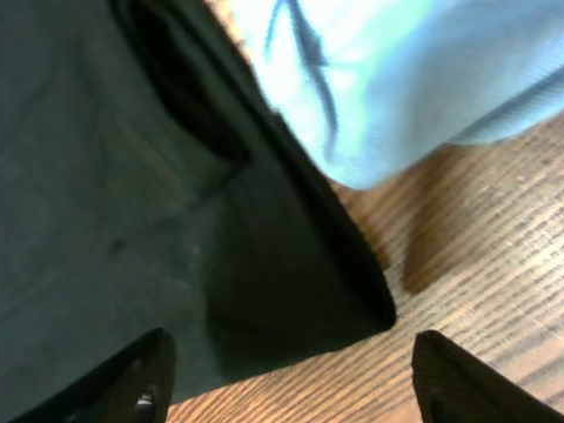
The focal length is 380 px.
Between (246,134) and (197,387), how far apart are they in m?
0.103

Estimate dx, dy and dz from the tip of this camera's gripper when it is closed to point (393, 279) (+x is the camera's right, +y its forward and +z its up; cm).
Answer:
(2.9, 1.2, 1.5)

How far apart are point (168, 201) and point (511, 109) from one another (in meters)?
0.093

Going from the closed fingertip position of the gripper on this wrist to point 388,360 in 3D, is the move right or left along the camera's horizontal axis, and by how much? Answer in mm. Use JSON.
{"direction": "right", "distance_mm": 31}

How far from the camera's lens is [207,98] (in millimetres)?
101

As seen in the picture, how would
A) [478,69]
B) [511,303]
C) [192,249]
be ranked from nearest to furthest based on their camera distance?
[478,69] → [511,303] → [192,249]

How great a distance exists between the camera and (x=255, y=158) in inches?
4.09

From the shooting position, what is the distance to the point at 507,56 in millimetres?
67

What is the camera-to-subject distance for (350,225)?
0.104 meters

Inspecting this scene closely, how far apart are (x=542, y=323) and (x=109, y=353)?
153 millimetres

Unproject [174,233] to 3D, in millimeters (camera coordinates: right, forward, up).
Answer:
(-34, 122, -7)

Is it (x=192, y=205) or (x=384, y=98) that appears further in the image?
(x=192, y=205)

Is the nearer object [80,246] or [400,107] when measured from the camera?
[400,107]

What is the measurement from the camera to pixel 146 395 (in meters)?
0.079

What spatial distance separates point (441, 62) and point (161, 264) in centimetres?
10.2

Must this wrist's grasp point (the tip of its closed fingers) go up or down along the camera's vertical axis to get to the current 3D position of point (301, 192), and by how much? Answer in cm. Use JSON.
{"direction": "up", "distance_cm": 4.0}

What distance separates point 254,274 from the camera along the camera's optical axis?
0.393 ft

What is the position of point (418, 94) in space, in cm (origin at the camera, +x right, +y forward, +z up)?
(2.7, 7.5, 2.3)

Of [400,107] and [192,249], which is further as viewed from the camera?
[192,249]

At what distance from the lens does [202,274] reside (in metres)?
0.125

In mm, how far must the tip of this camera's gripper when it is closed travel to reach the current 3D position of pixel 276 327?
31

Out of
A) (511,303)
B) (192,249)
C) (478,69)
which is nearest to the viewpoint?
(478,69)

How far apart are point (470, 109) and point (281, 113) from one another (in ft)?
0.123

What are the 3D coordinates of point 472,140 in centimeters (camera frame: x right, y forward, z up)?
(4.1, 7.9, 1.5)

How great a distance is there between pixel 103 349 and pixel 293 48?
5.52 inches

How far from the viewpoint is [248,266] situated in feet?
0.391

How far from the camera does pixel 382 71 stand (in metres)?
0.079
